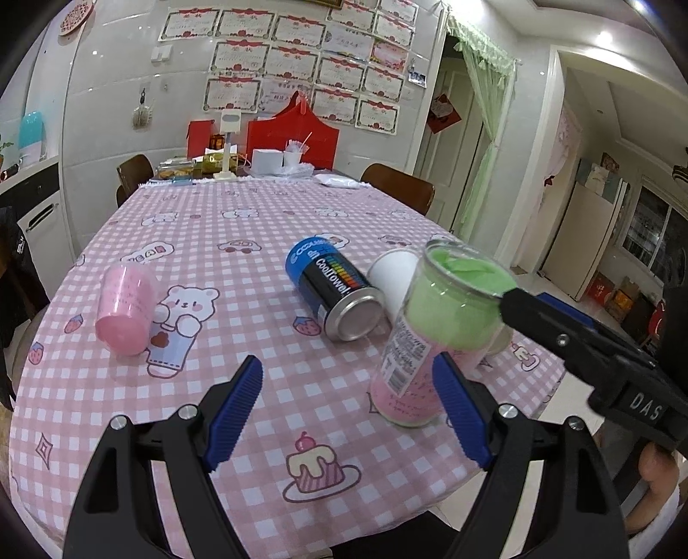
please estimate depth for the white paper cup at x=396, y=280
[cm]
about 28 cm
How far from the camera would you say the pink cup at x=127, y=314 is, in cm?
about 16 cm
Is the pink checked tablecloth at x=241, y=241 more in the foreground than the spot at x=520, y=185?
yes
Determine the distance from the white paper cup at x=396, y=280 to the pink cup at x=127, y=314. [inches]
about 10 in
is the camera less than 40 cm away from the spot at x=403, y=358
yes
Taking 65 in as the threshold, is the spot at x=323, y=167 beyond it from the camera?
no
